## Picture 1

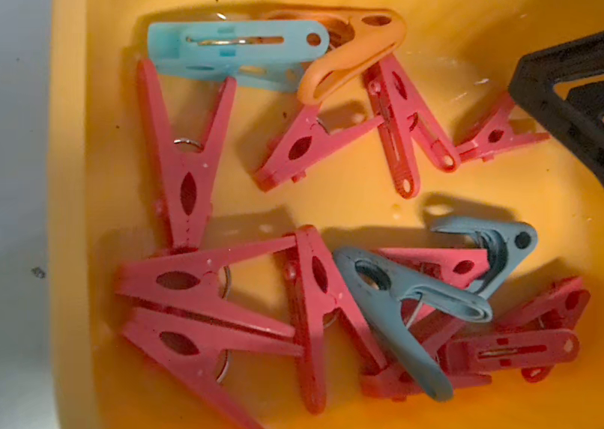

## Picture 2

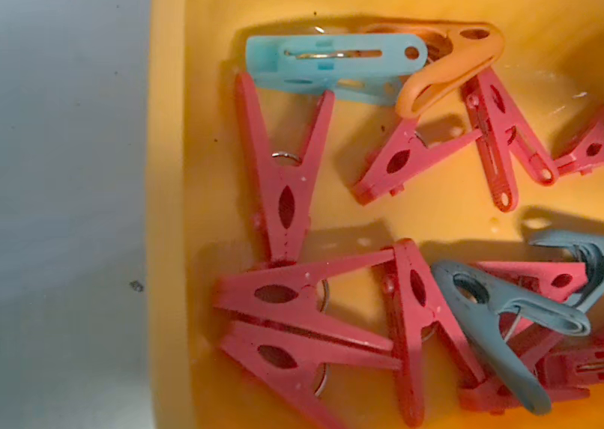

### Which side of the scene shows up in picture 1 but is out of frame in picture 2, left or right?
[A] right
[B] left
A

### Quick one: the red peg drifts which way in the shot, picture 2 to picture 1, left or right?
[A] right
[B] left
B

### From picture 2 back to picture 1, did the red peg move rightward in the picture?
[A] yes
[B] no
B

